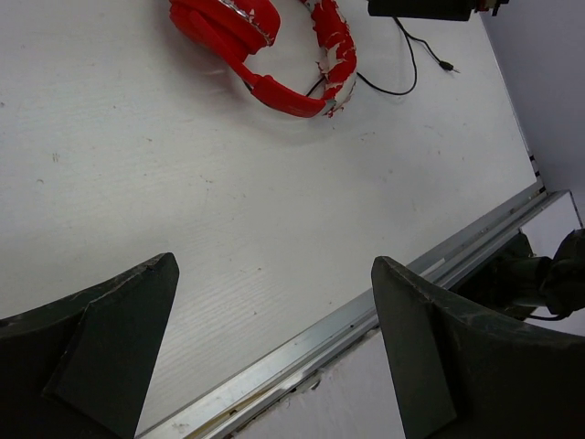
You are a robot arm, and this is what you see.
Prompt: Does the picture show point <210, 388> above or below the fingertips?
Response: Below.

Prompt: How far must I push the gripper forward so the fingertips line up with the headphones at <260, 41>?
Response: 20.9 cm.

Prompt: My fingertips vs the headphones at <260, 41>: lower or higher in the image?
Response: Lower.

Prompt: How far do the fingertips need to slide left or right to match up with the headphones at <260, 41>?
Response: 1.6 cm to the left.

